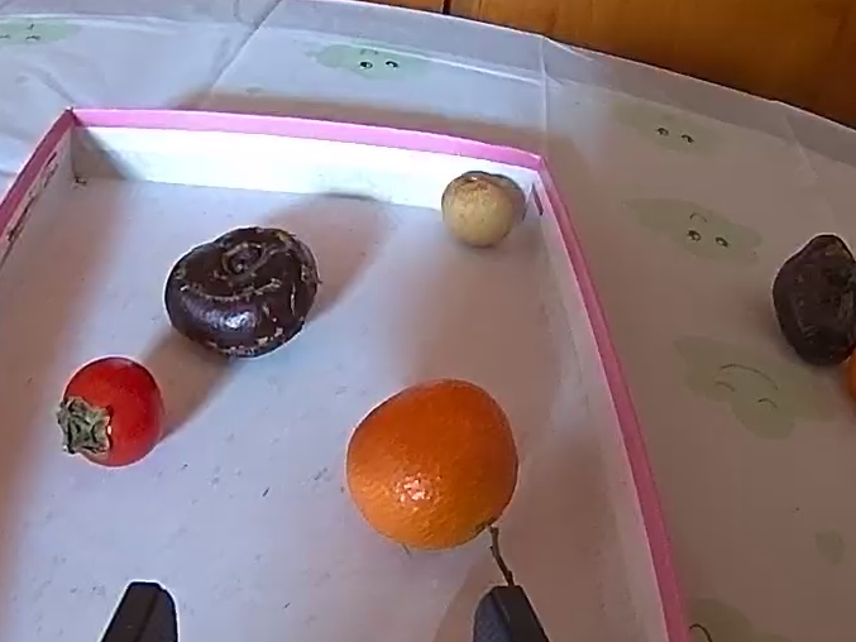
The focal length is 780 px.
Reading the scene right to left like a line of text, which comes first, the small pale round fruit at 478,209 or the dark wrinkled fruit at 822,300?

The dark wrinkled fruit.

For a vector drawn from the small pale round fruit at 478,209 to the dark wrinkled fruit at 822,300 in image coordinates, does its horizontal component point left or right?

Right.

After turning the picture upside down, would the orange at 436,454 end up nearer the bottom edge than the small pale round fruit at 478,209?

No.

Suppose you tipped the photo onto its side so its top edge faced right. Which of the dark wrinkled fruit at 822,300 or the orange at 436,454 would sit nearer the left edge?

The orange.

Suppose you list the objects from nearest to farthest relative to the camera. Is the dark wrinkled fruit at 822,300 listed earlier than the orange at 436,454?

No.

